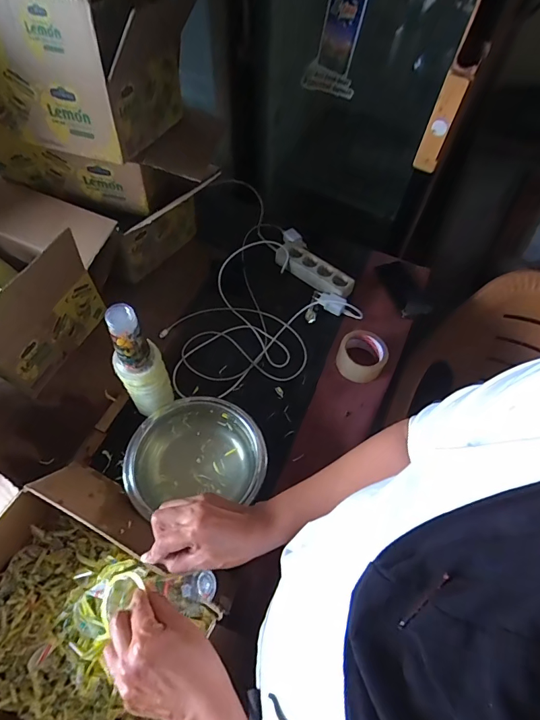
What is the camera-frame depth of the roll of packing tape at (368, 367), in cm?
84.0
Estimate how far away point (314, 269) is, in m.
0.949
